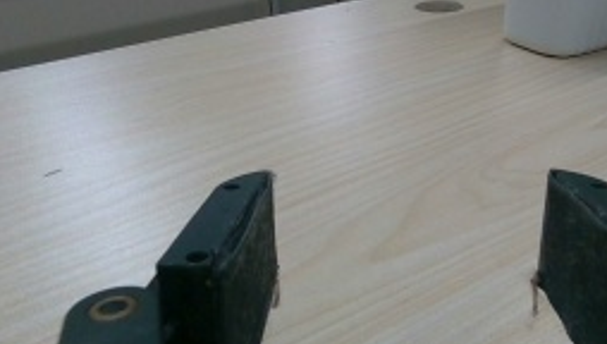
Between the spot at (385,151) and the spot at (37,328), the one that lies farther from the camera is the spot at (385,151).
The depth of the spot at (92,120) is 13.0in.
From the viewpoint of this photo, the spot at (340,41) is 16.7in away.
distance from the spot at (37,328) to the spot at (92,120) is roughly 6.8in
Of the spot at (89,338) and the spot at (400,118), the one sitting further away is the spot at (400,118).
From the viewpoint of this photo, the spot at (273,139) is 11.2in away.
